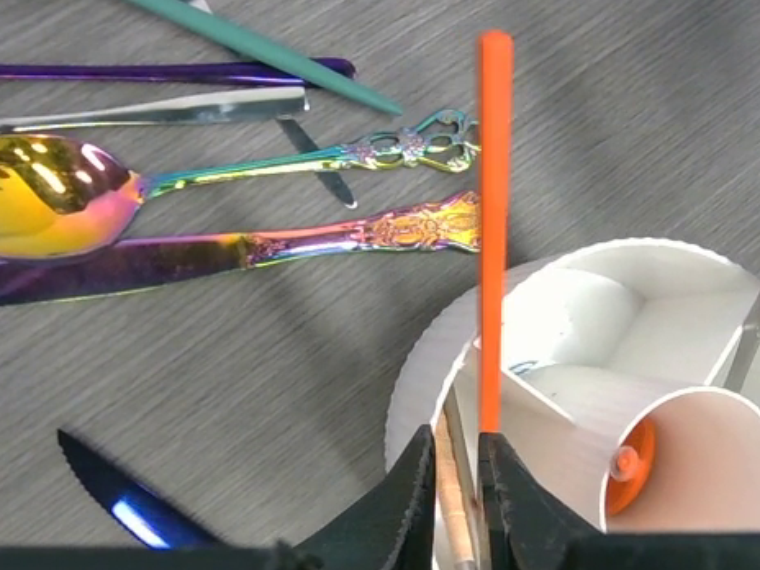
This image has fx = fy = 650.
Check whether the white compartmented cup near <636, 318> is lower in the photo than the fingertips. No
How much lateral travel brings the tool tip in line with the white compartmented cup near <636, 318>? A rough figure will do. Right: 7 centimetres
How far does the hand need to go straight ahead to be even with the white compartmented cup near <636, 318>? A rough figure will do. 10 centimetres
